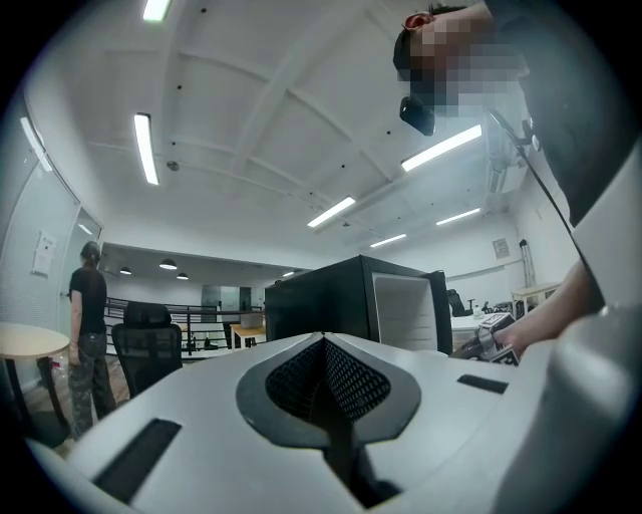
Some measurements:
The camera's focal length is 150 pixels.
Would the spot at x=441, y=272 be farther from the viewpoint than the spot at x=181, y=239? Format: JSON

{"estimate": false}

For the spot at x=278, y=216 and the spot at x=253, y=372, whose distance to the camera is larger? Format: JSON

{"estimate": "spot at x=278, y=216"}

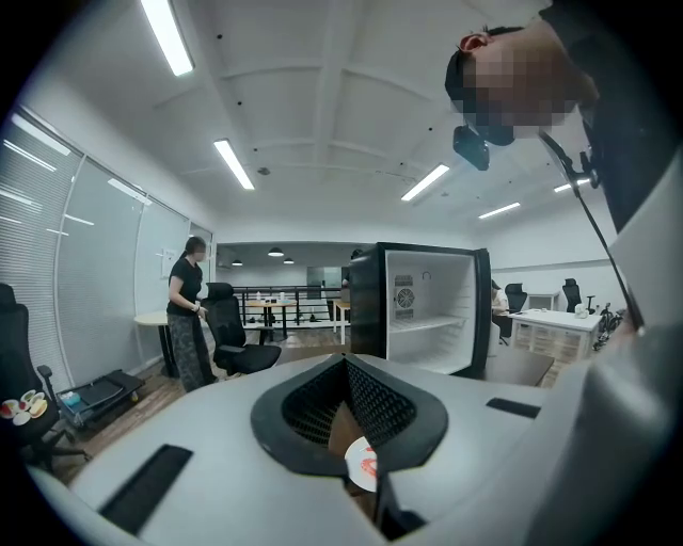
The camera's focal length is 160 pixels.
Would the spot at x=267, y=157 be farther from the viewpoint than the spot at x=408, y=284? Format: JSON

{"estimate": true}

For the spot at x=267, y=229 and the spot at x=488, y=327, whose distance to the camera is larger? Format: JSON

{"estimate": "spot at x=267, y=229"}

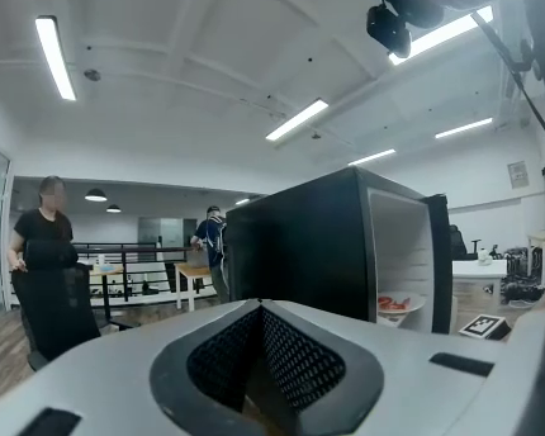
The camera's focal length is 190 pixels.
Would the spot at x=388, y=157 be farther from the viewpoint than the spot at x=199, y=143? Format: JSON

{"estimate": true}

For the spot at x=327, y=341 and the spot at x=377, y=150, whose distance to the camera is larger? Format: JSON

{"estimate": "spot at x=377, y=150"}

